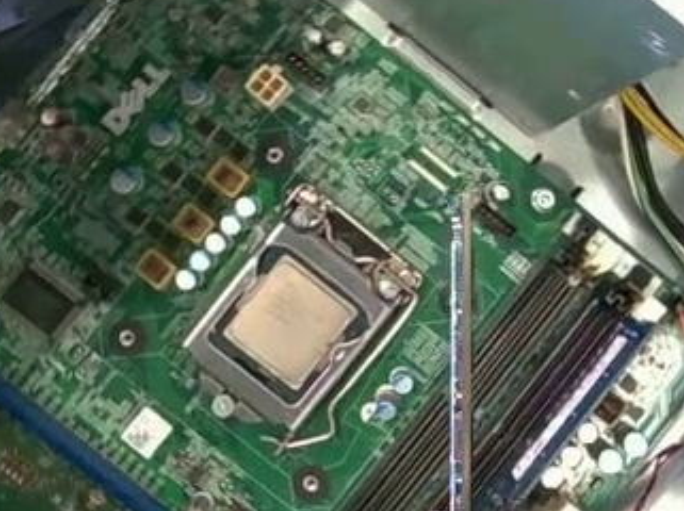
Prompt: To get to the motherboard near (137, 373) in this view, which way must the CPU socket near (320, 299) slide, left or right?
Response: Left

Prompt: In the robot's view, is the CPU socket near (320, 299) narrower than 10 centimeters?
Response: Yes

